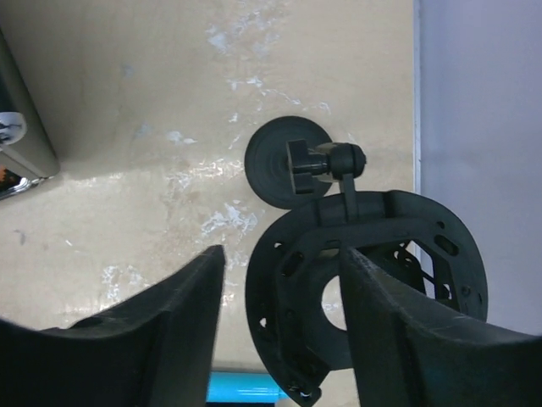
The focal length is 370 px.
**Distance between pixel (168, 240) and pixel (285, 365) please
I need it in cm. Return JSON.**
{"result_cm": 30.4}

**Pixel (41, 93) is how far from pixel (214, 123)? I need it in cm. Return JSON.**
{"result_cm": 19.9}

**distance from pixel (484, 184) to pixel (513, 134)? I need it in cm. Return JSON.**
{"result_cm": 6.0}

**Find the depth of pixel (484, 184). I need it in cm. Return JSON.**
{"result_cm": 35.7}

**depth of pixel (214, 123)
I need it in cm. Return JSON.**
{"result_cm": 43.7}

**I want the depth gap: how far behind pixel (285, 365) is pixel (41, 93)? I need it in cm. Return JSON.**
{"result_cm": 25.3}

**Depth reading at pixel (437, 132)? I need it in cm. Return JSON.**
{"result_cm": 43.6}

